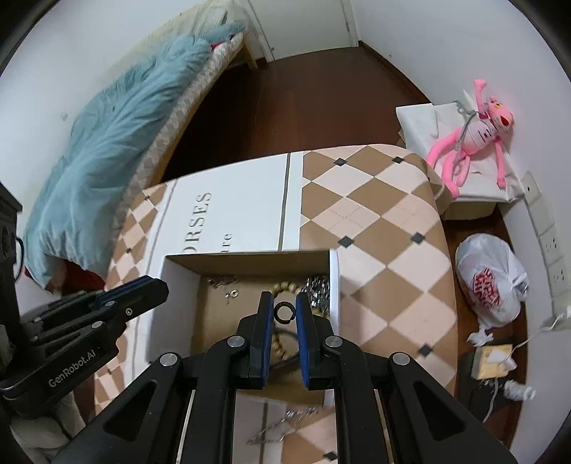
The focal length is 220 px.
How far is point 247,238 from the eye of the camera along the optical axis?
0.903ft

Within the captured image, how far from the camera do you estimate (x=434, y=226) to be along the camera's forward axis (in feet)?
0.688

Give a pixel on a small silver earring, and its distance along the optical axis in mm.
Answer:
(231,294), 246 mm

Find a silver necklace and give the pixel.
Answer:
[281,424]

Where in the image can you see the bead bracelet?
[285,286]

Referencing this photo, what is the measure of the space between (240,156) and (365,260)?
3.261ft

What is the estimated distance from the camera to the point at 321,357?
7.0 cm

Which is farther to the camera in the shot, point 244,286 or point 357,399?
point 244,286

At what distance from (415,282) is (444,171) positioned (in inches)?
18.08

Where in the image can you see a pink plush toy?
(470, 142)

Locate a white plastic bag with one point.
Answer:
(488, 281)

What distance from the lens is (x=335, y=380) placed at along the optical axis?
6.1cm

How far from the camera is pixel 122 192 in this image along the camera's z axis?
432 mm

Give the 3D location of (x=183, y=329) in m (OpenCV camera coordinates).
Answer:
(-0.119, 0.103, 0.226)

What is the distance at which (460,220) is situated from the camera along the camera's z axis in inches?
22.89

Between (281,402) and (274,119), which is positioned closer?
(281,402)

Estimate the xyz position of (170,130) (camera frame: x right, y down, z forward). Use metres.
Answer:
(-0.378, -0.370, 0.586)

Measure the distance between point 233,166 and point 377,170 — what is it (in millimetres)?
226

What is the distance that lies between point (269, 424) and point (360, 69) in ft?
6.178

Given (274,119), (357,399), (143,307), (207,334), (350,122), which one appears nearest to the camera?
(357,399)

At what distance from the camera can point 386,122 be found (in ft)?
2.907

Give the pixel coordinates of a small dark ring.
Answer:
[284,312]

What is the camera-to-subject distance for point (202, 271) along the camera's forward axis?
24.7cm
